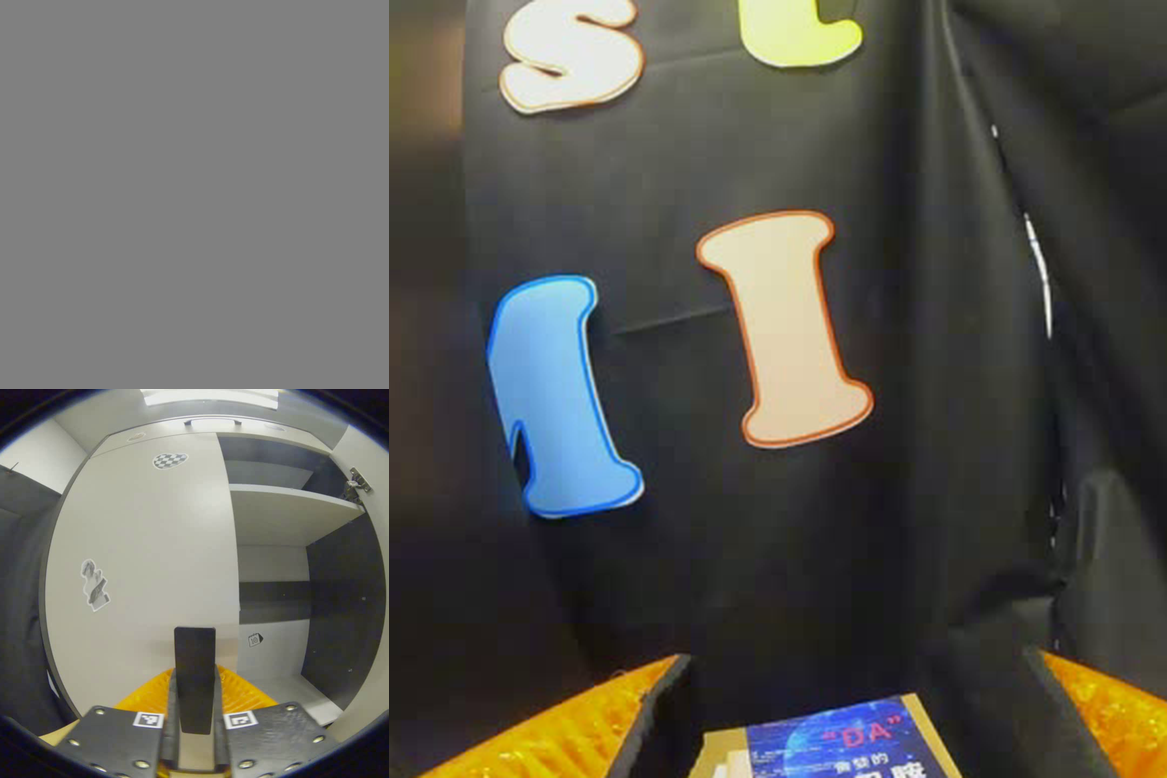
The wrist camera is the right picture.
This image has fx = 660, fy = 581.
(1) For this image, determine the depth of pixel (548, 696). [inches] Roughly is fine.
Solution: 17 in
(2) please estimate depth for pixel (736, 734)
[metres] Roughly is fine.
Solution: 0.71 m
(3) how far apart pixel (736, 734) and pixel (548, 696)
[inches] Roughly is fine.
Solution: 15 in
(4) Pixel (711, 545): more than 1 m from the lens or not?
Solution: No
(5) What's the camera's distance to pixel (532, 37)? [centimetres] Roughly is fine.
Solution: 66 cm
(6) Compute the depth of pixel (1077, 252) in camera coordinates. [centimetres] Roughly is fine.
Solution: 60 cm
